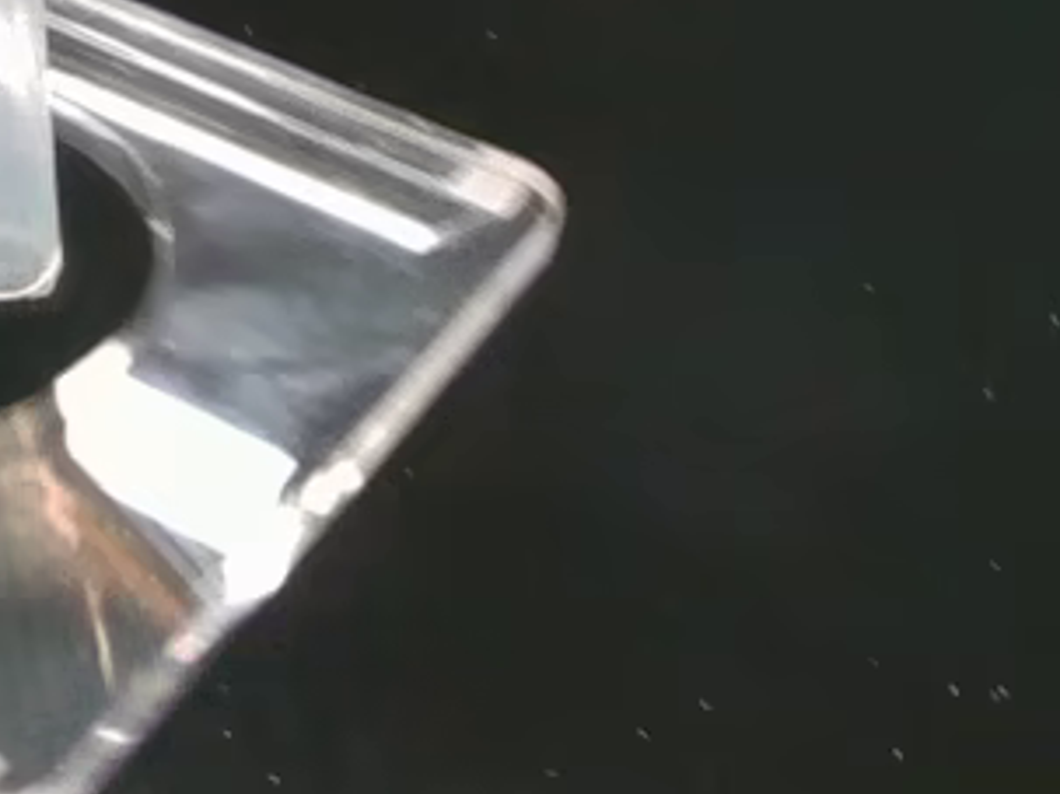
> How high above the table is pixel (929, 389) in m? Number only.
0.000
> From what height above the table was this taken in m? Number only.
0.299
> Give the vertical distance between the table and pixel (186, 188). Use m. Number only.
0.184
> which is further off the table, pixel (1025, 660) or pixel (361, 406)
pixel (361, 406)
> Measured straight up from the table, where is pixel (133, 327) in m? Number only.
0.185
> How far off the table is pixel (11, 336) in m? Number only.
0.185
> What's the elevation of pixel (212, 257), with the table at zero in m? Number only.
0.184
